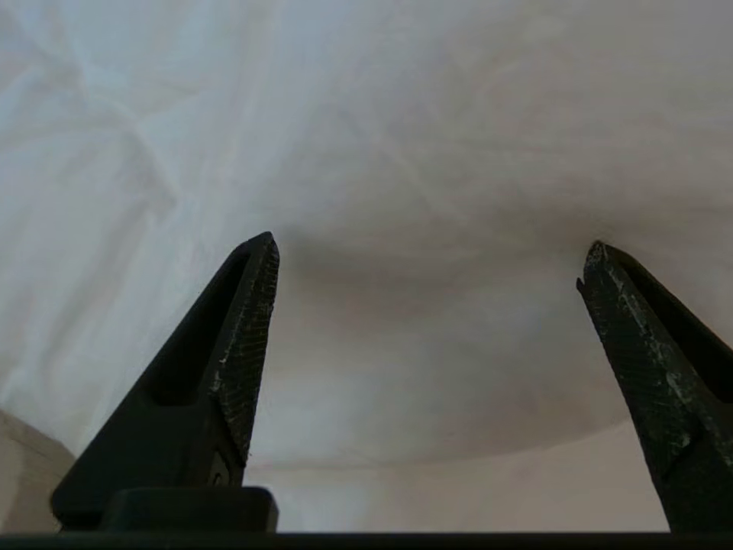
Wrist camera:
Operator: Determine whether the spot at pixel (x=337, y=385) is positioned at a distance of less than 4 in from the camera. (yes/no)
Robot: no
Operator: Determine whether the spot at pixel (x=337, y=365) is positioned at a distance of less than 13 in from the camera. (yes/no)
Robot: yes
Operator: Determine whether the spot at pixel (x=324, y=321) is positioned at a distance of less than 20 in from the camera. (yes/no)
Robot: yes
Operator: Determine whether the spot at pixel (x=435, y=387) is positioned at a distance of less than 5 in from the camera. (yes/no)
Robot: no
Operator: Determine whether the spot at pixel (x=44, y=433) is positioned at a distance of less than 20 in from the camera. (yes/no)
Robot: yes
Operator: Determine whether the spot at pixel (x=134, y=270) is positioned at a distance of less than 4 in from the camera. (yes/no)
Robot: no
